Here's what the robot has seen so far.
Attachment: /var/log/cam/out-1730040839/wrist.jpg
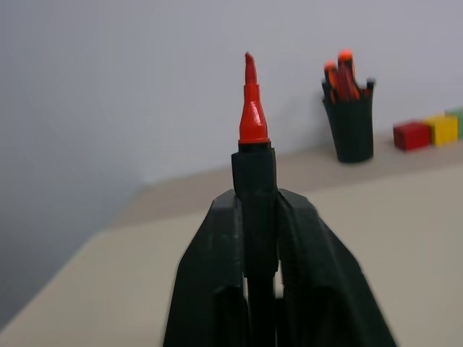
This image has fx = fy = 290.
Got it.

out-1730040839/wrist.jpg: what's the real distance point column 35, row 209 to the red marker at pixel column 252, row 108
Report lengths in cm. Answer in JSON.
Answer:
{"result_cm": 91.4}
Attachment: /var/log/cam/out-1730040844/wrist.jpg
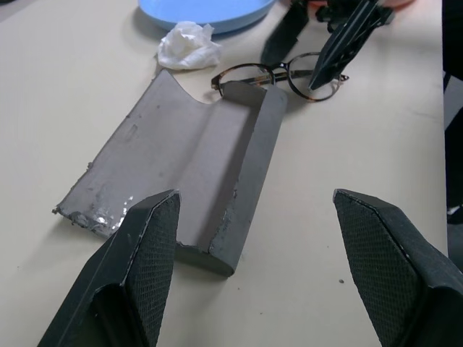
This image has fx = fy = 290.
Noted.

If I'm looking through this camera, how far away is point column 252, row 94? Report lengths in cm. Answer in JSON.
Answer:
{"result_cm": 26.0}
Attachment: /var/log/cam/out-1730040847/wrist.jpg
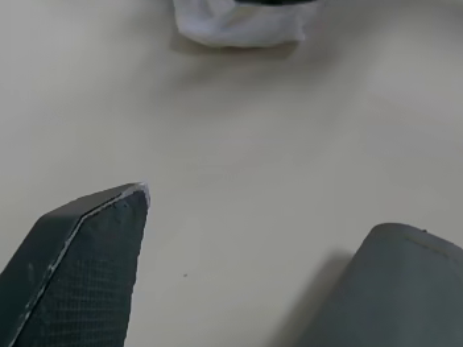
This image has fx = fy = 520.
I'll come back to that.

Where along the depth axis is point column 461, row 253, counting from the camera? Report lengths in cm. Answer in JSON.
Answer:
{"result_cm": 15.8}
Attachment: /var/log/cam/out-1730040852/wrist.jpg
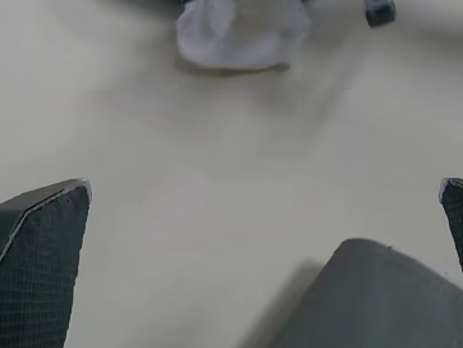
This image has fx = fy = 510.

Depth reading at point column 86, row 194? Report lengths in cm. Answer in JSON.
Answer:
{"result_cm": 10.0}
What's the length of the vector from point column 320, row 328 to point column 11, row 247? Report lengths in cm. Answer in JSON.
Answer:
{"result_cm": 12.3}
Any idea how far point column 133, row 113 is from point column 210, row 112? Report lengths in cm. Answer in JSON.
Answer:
{"result_cm": 4.2}
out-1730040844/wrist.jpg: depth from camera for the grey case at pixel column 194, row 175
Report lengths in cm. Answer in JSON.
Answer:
{"result_cm": 23.1}
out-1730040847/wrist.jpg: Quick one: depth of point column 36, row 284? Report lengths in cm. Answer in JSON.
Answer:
{"result_cm": 6.6}
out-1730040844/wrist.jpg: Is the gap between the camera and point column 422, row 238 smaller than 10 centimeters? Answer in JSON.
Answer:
{"result": true}
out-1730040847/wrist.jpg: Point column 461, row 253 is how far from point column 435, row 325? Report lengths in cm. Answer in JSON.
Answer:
{"result_cm": 2.6}
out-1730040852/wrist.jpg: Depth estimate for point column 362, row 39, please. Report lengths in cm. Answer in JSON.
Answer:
{"result_cm": 30.7}
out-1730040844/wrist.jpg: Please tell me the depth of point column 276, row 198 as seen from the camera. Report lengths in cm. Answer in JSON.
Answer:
{"result_cm": 20.9}
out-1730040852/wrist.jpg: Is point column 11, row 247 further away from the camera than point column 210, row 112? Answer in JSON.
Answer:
{"result": false}
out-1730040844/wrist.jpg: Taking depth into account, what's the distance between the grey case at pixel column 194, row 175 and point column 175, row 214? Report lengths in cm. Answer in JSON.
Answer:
{"result_cm": 13.1}
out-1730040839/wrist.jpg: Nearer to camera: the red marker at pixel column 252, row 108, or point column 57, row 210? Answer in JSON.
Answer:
{"result": "red marker at pixel column 252, row 108"}
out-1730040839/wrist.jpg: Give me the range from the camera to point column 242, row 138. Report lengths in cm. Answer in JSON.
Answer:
{"result_cm": 9.6}
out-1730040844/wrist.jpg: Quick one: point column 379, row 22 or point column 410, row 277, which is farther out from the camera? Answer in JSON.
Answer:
{"result": "point column 379, row 22"}
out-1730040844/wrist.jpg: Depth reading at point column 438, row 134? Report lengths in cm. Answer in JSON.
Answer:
{"result_cm": 23.2}
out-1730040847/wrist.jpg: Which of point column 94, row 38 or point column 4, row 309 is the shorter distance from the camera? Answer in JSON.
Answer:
{"result": "point column 4, row 309"}
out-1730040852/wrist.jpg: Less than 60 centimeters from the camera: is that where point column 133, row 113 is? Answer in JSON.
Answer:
{"result": true}
